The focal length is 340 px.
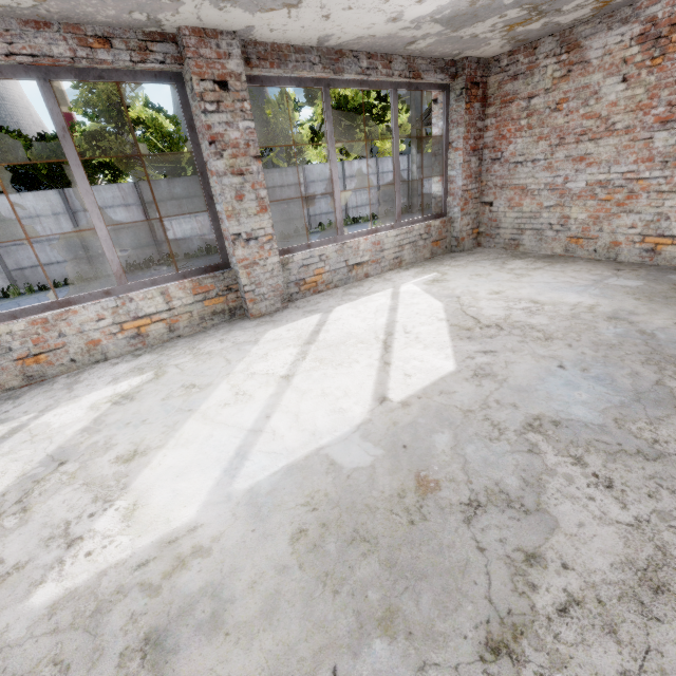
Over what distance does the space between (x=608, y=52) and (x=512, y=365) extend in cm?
491

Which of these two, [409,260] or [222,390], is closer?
[222,390]

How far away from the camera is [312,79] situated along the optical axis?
4551mm

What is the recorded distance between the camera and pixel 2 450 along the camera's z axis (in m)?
2.71

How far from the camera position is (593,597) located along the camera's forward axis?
4.53ft

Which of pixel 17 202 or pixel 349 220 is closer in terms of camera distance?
pixel 17 202

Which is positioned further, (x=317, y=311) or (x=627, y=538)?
(x=317, y=311)

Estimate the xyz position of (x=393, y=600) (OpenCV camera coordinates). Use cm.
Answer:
(24, 113, 145)

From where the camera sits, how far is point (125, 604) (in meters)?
1.56

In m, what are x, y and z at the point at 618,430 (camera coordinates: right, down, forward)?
(1.80, 0.59, 2.16)

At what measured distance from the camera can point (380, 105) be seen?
1077 inches

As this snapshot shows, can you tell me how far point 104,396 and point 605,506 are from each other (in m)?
3.98

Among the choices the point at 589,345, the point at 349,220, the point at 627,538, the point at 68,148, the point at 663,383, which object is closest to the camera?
the point at 627,538

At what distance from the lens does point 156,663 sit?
1348 mm

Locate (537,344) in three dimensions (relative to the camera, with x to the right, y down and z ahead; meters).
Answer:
(1.91, 0.07, 3.24)

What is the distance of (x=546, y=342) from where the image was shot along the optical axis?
3.26 metres

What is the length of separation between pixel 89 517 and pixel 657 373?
4.12 meters

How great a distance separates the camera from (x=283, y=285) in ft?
16.0

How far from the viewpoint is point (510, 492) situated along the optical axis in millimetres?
1853

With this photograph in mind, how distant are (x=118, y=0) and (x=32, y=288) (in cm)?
1550

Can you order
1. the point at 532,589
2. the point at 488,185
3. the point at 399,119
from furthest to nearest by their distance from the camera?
the point at 399,119, the point at 488,185, the point at 532,589

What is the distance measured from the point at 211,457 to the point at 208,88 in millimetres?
3811

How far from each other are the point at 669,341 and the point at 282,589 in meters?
3.72
